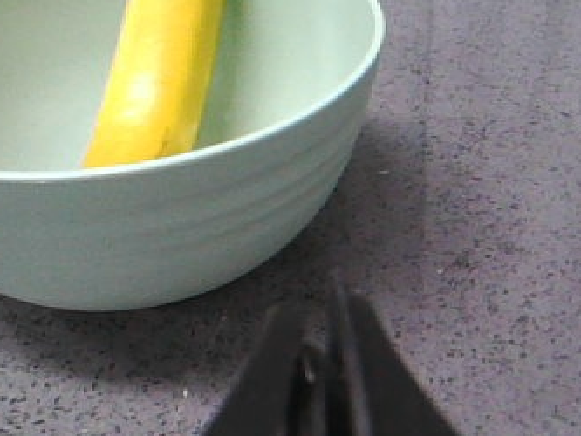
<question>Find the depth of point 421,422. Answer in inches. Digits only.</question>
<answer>3.3</answer>
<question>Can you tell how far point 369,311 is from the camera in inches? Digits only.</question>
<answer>4.3</answer>
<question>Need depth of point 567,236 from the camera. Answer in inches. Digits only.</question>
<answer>14.3</answer>
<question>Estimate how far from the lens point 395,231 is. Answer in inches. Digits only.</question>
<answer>14.5</answer>
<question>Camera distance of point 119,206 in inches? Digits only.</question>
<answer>9.7</answer>
